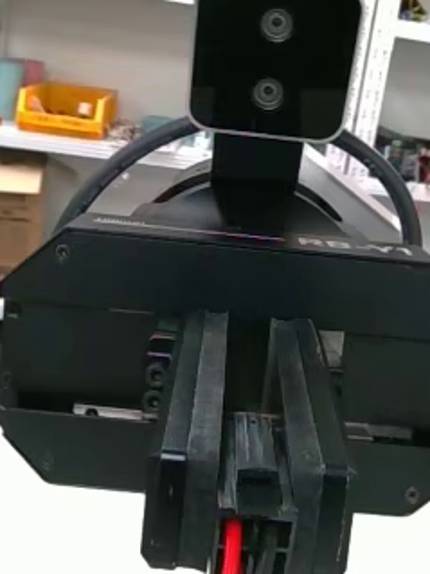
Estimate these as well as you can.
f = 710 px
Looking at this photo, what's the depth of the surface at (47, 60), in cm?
It's about 279.4 centimetres away.

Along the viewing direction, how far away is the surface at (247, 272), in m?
Roughly 0.175 metres from the viewpoint.

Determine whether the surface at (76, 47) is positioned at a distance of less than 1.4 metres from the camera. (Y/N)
N

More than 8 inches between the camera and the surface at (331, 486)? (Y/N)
N

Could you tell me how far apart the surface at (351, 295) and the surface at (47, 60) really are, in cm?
It comes to 286.6 centimetres.

